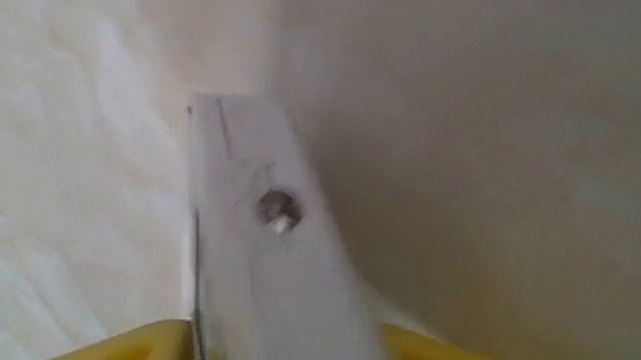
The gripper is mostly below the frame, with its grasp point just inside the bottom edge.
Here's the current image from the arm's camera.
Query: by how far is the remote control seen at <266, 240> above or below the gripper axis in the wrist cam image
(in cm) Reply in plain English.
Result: Shift 2.9 centimeters up to line up.
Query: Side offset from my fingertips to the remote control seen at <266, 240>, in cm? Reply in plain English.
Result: Looks like 0.1 centimeters to the left.
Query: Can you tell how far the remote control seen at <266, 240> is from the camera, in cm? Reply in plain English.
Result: The remote control seen at <266, 240> sits about 7.0 centimeters away.
